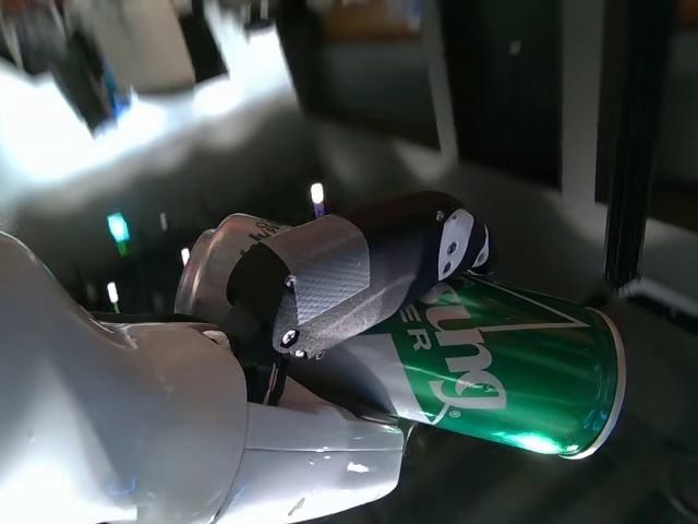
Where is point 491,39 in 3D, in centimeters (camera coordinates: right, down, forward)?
(89.6, -145.2, 274.8)

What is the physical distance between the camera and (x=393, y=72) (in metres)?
3.808

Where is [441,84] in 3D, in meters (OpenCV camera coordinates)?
(0.641, -1.303, 3.092)

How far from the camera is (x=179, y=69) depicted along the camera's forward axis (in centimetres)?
156.3

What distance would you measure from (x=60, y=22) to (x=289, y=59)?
324.0 cm

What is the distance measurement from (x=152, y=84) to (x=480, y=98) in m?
2.203

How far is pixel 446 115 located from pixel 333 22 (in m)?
1.668

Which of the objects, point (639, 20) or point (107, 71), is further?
point (107, 71)

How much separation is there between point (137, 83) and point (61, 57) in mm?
266

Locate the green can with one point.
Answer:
(502,371)

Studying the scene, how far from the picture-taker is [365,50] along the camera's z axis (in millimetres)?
3933

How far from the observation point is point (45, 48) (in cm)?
140.2

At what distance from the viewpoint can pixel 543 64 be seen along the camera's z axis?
2.558 m

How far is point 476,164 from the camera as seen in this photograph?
10.682 ft

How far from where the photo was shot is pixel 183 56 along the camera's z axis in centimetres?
153.0

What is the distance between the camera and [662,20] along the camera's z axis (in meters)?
0.454
